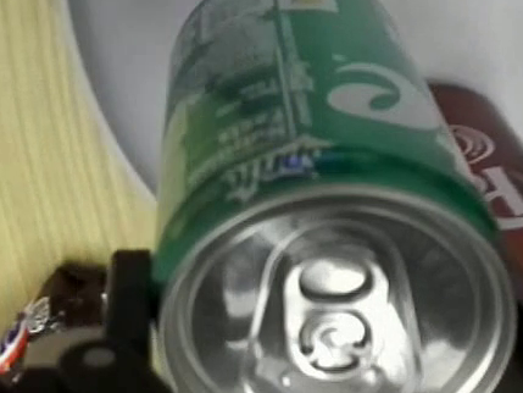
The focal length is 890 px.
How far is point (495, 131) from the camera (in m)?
0.242
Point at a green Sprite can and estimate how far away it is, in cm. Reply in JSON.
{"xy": [320, 76], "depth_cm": 15.8}
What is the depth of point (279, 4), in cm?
18.4
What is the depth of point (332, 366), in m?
0.144
